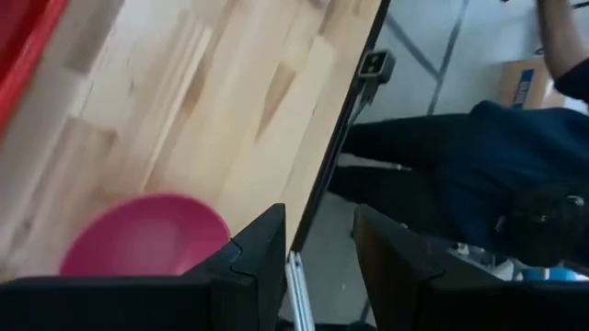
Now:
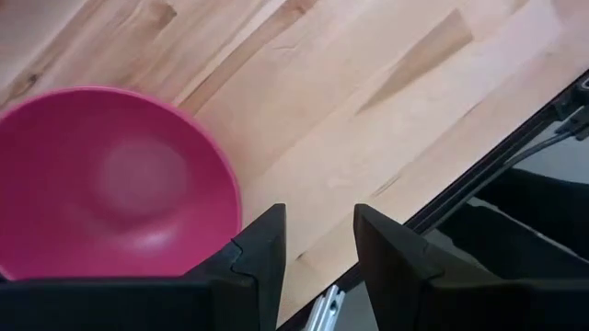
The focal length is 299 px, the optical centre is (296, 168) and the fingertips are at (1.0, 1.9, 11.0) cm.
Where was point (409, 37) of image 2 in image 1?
[263, 85]
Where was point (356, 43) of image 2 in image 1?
[236, 101]
